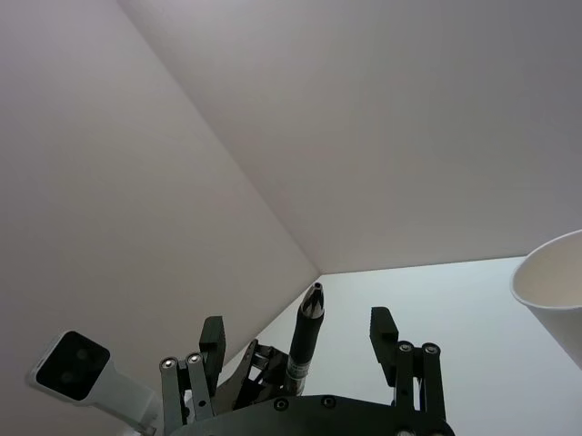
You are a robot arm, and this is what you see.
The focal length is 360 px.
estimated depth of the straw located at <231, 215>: not in view
